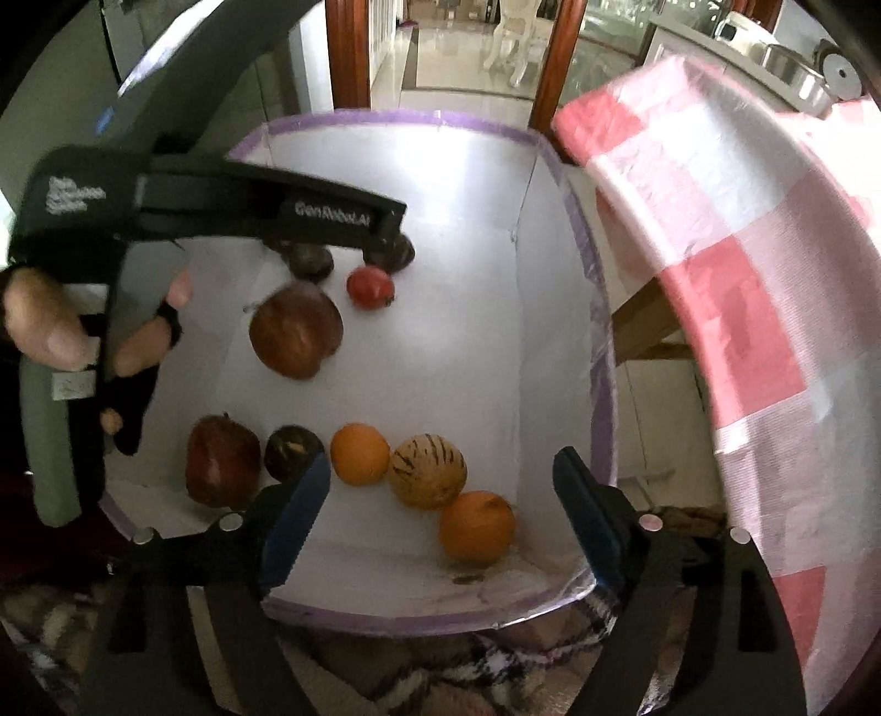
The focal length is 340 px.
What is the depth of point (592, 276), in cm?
15.9
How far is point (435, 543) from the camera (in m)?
0.199
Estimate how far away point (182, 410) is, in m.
0.193
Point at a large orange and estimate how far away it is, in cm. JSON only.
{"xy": [478, 525], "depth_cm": 17.5}
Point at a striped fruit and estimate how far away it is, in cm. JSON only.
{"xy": [427, 471], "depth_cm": 18.6}
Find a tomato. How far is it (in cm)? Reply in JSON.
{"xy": [368, 284], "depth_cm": 24.9}
